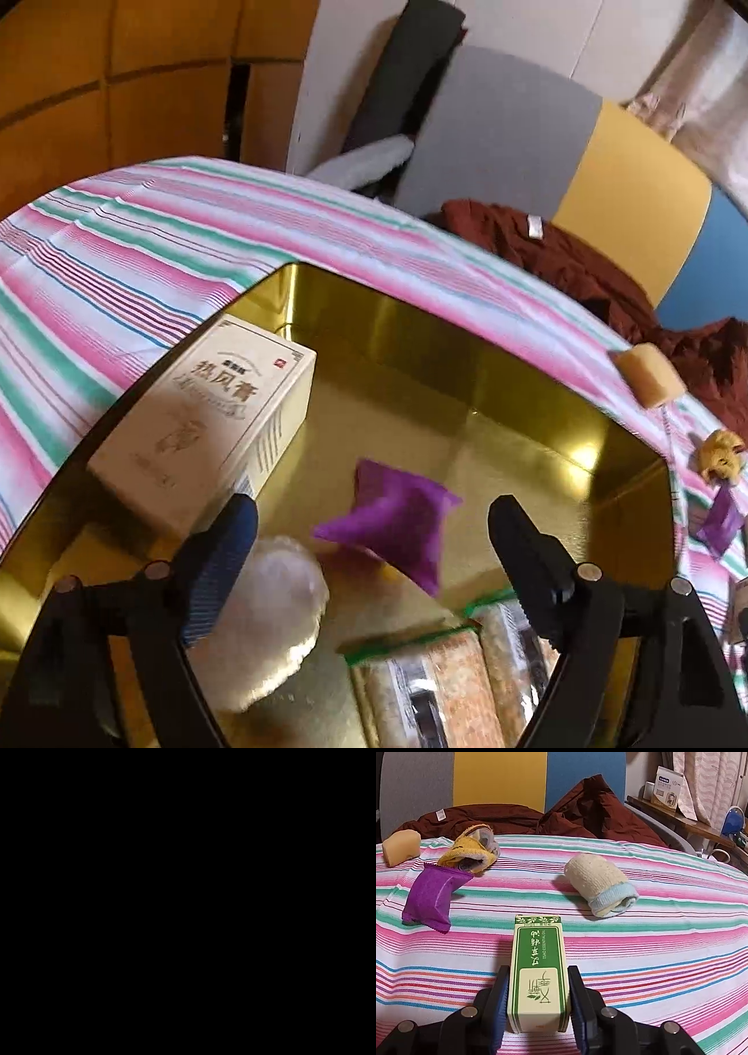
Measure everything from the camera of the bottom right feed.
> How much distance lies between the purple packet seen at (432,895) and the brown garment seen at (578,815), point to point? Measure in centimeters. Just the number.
71.1
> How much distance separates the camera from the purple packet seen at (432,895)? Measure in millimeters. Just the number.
151
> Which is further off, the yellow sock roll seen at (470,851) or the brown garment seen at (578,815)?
brown garment
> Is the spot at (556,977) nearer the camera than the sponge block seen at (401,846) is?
Yep.
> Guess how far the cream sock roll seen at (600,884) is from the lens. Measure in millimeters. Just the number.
202
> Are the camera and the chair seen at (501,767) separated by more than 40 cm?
Yep.
